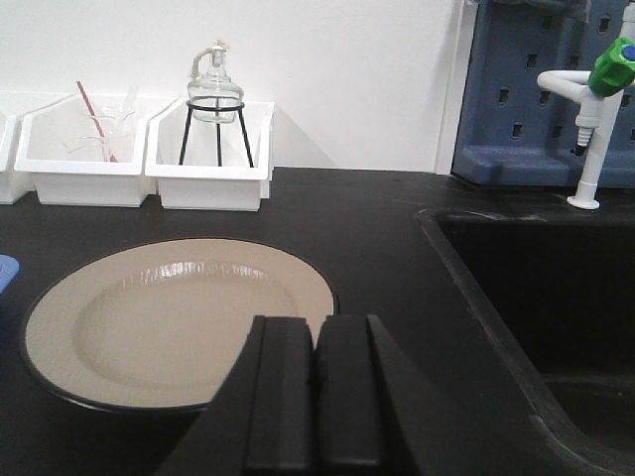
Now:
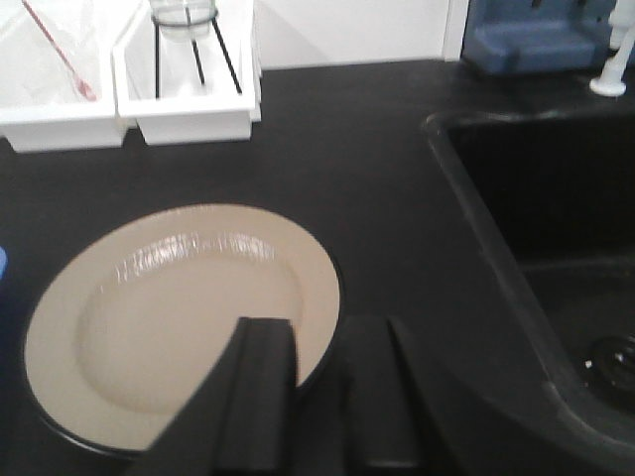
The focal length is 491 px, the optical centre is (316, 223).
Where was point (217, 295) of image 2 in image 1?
[216, 312]
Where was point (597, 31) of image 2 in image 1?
[571, 159]
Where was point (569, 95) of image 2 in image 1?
[548, 205]
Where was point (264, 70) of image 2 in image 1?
[276, 166]
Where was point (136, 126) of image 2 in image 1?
[155, 192]
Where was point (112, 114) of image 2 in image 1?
[138, 173]
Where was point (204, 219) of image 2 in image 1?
[212, 250]
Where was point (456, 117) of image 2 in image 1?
[447, 212]
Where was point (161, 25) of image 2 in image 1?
[193, 108]
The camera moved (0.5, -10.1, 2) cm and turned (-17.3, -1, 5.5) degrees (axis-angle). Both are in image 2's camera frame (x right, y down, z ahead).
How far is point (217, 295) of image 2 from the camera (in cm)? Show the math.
Match in image 1: (216, 312)
Lens distortion: small
With the camera's turn undone = (216, 312) rotated by (17.3, 1, -5.5) degrees = (228, 171)
Disparity in y = 171 - 295 = -124 px
Pixels from centre = 171 - 223 = -52 px
Depth = (focal length * move down - pixels from centre * move ahead) / disparity = (491 * (-10.1) - (-52) * 2) / (-124) = (-4959.1 - (-104)) / (-124) = -4855.1 / (-124) = 39.2 cm
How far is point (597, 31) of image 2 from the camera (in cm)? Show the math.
Match in image 1: (571, 159)
Lens distortion: small
With the camera's turn undone = (571, 159) rotated by (17.3, 1, -5.5) degrees = (593, -33)
Disparity in y = -33 - 31 = -64 px
Pixels from centre = -33 - 223 = -256 px
Depth = (focal length * move down - pixels from centre * move ahead) / disparity = (491 * (-10.1) - (-256) * 2) / (-64) = (-4959.1 - (-512)) / (-64) = -4447.1 / (-64) = 69.5 cm
